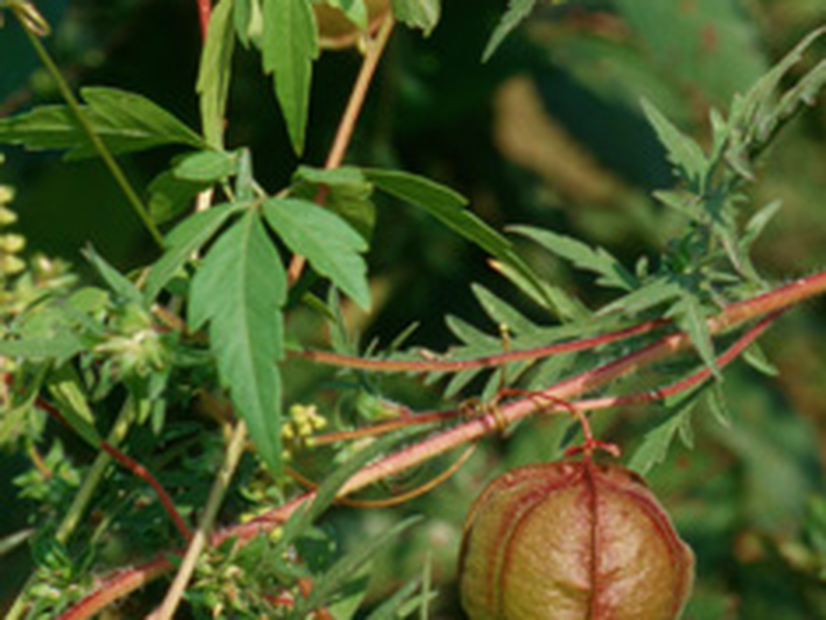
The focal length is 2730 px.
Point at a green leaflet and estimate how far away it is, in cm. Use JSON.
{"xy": [246, 324], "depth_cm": 33.5}
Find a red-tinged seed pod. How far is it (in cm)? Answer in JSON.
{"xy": [572, 569], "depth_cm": 37.0}
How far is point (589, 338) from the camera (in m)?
0.386
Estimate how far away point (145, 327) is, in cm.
35.5
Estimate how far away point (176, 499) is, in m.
0.376
